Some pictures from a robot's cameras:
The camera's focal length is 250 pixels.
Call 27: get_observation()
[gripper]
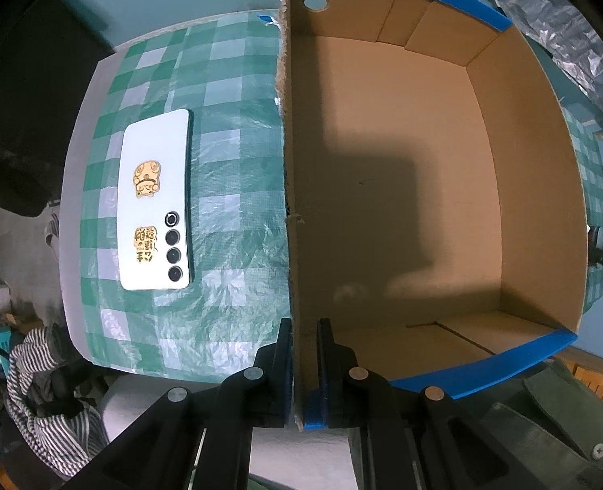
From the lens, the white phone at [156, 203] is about 7.2 in away.
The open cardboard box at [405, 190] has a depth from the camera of 7.8 in.
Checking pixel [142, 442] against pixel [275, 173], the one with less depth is pixel [142, 442].
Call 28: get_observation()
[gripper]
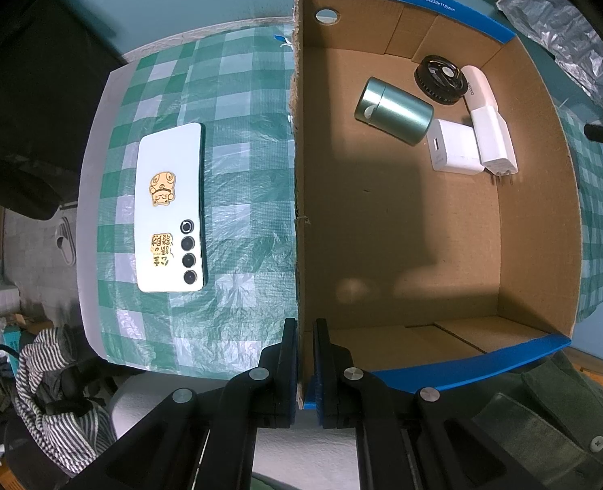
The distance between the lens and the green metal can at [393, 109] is 6.9 in.
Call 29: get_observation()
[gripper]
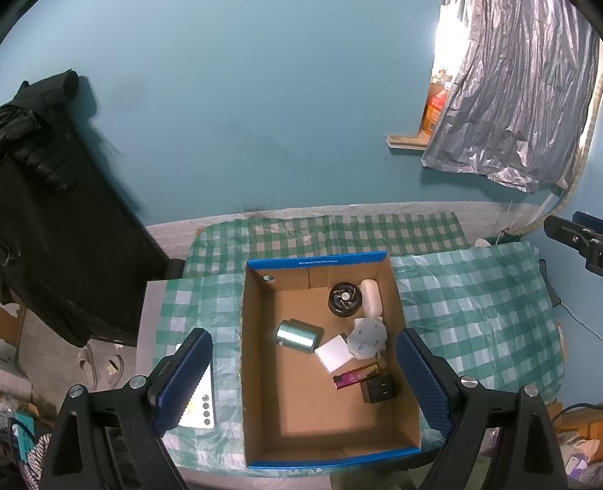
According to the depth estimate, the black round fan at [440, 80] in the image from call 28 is 7.4 in from the camera.
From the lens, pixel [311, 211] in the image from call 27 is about 7.6 in away.
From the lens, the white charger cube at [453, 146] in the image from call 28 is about 7.2 in away.
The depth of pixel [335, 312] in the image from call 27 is 7.6 in.
